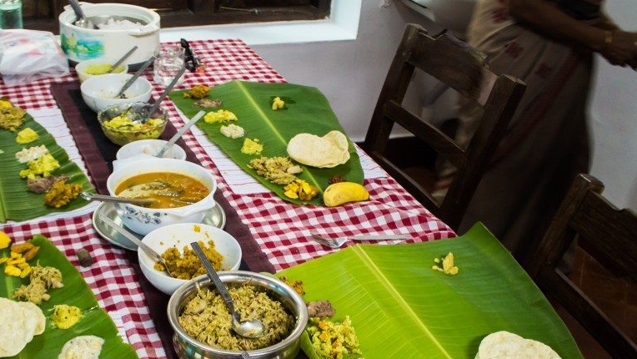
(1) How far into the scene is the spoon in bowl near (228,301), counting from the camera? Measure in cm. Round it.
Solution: Roughly 119 cm
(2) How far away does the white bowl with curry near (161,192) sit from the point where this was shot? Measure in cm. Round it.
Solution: Roughly 146 cm
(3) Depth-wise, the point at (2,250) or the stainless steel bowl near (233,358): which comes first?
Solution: The stainless steel bowl near (233,358)
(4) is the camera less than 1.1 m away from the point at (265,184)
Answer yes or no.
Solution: No
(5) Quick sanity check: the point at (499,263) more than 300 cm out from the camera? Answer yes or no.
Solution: No
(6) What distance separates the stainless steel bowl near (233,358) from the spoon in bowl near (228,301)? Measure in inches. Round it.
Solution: Roughly 4 in
